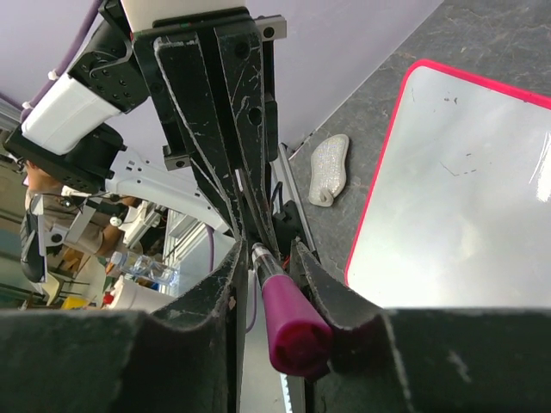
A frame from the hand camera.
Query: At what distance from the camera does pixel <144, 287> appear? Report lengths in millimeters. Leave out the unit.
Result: 844
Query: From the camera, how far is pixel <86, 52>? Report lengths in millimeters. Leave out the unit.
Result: 268
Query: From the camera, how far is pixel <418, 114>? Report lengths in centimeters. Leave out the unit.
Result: 30.8
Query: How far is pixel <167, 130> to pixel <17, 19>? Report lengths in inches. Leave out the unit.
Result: 25.6
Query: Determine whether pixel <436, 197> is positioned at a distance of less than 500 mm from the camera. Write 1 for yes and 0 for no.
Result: 1
